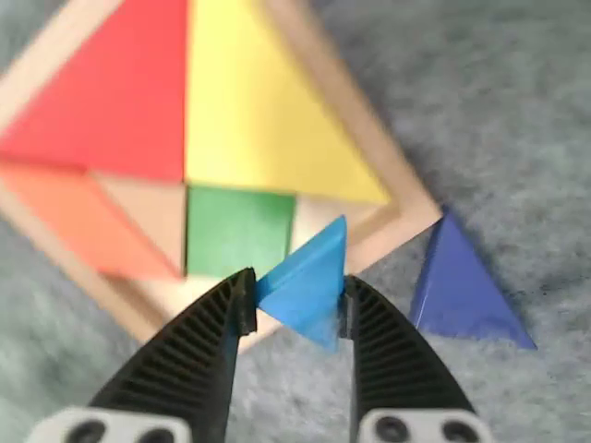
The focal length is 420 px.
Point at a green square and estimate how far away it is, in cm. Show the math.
Pixel: (238, 231)
Endpoints: (187, 229), (290, 239)
Size in pixels = √((290 − 187)² + (239 − 229)²) = 103 px
Physical size ≈ 3.8 cm
Distance = focal length × physical size ÷ size in pixels = 420 × 3.8 ÷ 103 = 15.5 cm
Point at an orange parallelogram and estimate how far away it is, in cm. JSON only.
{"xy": [66, 208], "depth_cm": 15.7}
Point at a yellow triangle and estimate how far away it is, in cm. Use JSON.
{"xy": [259, 120], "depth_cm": 13.4}
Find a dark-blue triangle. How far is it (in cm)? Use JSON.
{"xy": [462, 287], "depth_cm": 14.9}
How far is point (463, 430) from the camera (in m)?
0.074
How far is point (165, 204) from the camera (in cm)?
15.1
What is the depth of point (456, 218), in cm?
14.9
